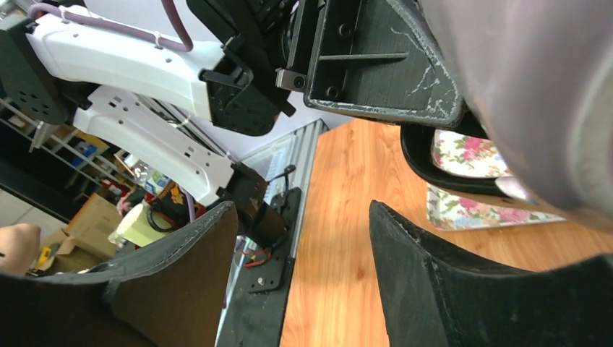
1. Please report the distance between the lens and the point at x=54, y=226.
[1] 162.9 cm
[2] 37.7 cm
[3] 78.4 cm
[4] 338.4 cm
4
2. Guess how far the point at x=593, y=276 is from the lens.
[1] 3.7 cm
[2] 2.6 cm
1
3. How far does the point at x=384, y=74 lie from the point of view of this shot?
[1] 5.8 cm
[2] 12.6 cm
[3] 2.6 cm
2
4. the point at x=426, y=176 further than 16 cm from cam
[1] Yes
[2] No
2
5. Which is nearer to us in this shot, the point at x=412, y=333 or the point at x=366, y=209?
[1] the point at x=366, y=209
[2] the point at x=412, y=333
2
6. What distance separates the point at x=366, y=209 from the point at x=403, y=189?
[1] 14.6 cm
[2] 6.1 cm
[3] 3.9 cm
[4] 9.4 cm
2
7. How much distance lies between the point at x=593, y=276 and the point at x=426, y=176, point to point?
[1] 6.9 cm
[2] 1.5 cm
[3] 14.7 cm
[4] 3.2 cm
1
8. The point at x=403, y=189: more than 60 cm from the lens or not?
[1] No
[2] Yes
1
